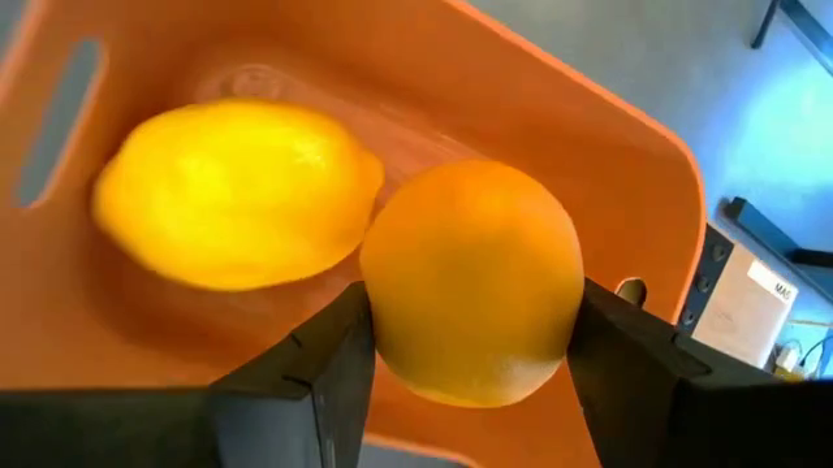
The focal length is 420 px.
To tow the yellow lemon over to the orange fruit at pixel <471, 281>, which way should the robot drag it, left or right?
a) left b) right
b
If this photo were mirrored top-to-bottom, would the yellow lemon appear on the right or left of the orange fruit at pixel <471, 281>?
a) right b) left
b
Making a collage where they overlap and the real depth order is kept, which of the yellow lemon or the orange fruit at pixel <471, 281> goes behind?
a) the yellow lemon b) the orange fruit
a
